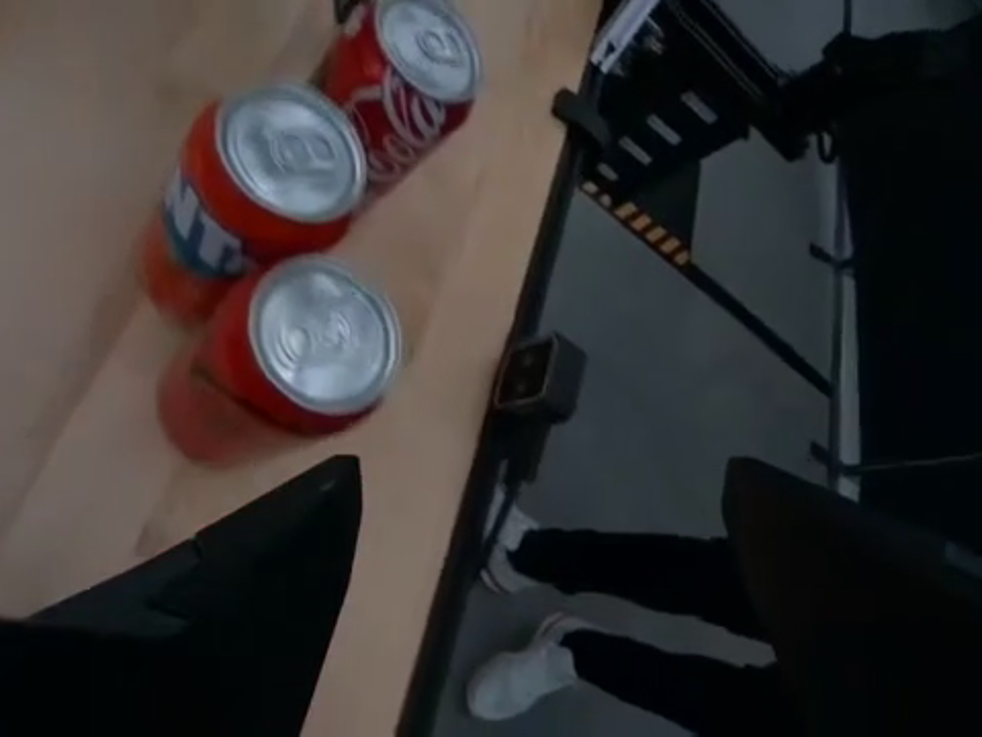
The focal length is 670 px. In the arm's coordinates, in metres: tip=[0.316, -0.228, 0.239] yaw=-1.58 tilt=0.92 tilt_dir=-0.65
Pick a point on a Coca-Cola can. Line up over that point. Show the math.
Coca-Cola can: at (404, 68)
Spot straight below the gripper: (170, 565)
Error right in the image ~ 0.027 m
Error up in the image ~ 0.190 m
Image right, in the arm's axes = (cos(yaw), sin(yaw)) = (cos(-1.58), sin(-1.58)) = (-0.009, -1.000)
Image up, in the arm's axes = (-sin(yaw), cos(yaw)) = (1.000, -0.009)
Move = error right * image right + error up * image up = 0.027 * (-0.009, -1.000) + 0.190 * (1.000, -0.009) = (0.190, -0.029) m
New position = tip + move = (0.316, -0.228) + (0.190, -0.029) = (0.506, -0.257) m
Length of the move = sqrt(0.190**2 + (-0.029)**2) = 0.192 m
Lined up to begin with (within 0.02 m)? 0.192 >= 0.02, so no
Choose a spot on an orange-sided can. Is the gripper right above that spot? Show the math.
Orange-sided can: at (289, 367)
Spot straight below the gripper: (170, 565)
Error right in the image ~ -0.003 m
Error up in the image ~ 0.055 m
Image right, in the arm's axes = (cos(yaw), sin(yaw)) = (cos(-1.58), sin(-1.58)) = (-0.009, -1.000)
Image up, in the arm's axes = (-sin(yaw), cos(yaw)) = (1.000, -0.009)
Move = error right * image right + error up * image up = -0.003 * (-0.009, -1.000) + 0.055 * (1.000, -0.009) = (0.055, 0.003) m
New position = tip + move = (0.316, -0.228) + (0.055, 0.003) = (0.371, -0.225) m
Length of the move = sqrt(0.055**2 + 0.003**2) = 0.055 m
Lined up (within 0.02 m)? 0.055 >= 0.02, so no
